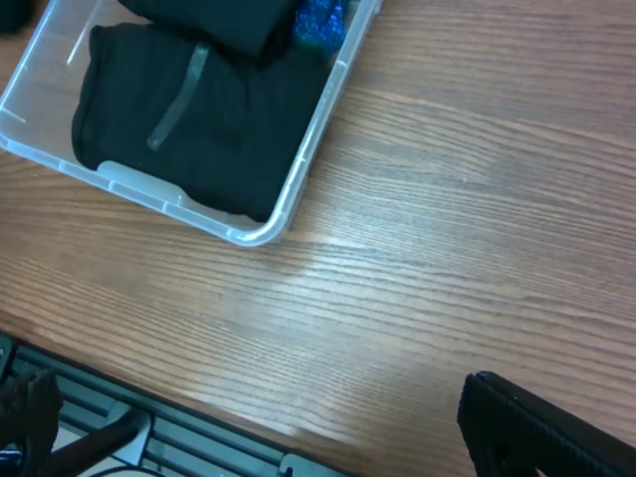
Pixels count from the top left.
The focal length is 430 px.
> How far forward along the approach axis does the sparkly garment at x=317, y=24 sit relative to the gripper's fingertips in m? Roughly is fine.
0.36
> How far do the fingertips need to slide left or right to match up with the sparkly garment in m? Roughly is fine.
0.05 right
> What lateral offset separates the container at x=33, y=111 from the gripper's fingertips in m? Roughly is fine.
0.21 left
> vertical offset of the sparkly garment from the tool axis in the tool frame in m? Roughly is fine.
0.09 up
> how far do I still have to push forward to be even with the container
Give it in m. Roughly is fine.
0.34
